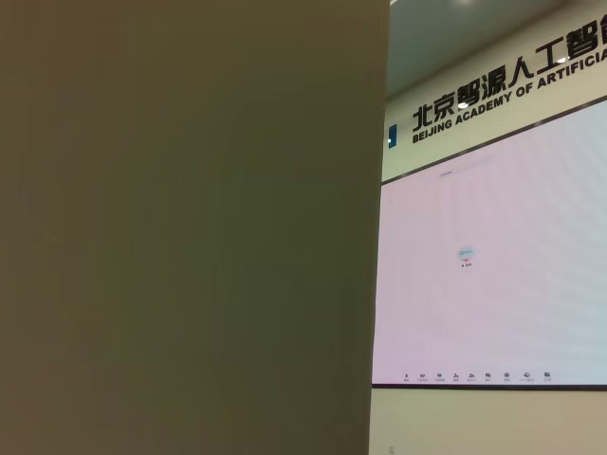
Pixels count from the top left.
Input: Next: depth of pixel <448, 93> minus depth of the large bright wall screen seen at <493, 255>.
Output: 0.69 meters.
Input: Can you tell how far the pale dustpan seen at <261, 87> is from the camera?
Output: I don't see the pale dustpan anywhere in the frame.
